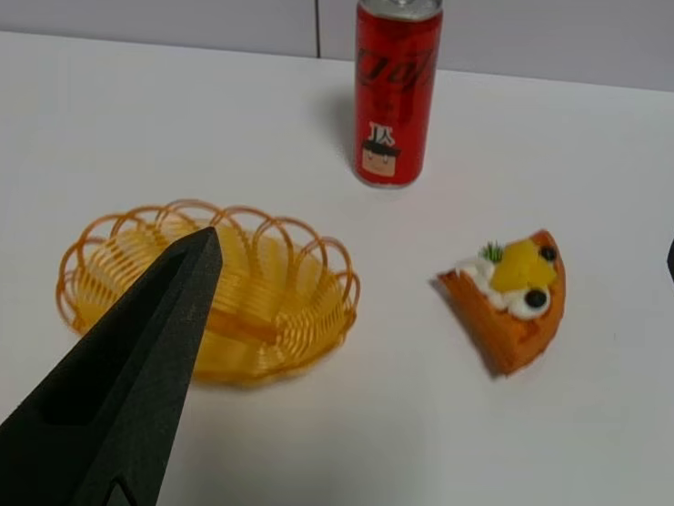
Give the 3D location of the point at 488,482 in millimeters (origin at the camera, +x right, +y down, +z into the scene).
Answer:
(89, 134, 333)

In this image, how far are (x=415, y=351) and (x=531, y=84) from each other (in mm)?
320

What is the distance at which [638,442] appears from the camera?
0.34 meters

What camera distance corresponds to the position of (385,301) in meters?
0.41

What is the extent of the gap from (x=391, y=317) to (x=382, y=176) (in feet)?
0.39

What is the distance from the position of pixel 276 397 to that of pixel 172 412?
28.1 cm

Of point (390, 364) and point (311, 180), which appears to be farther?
point (311, 180)

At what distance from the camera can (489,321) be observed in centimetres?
35.9

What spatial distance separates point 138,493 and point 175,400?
0.02 m

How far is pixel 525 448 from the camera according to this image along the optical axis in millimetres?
345

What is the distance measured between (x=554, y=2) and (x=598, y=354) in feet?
1.03

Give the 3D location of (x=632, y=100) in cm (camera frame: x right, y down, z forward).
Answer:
(28.6, -14.8, 54.9)

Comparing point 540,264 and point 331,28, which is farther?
point 331,28

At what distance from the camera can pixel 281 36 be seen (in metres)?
0.58

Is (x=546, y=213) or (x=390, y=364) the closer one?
(x=390, y=364)

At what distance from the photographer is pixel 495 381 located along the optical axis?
37.2 centimetres

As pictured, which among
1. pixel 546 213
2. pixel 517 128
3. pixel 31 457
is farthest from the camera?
pixel 517 128

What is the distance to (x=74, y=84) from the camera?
566 millimetres

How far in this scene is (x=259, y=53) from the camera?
594 millimetres

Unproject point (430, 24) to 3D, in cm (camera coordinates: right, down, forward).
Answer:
(5.9, -14.1, 36.5)

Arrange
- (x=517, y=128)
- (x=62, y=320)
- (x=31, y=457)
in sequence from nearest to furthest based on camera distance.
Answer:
1. (x=31, y=457)
2. (x=62, y=320)
3. (x=517, y=128)

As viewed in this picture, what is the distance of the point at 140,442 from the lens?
83mm

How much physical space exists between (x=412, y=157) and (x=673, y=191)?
0.744 feet
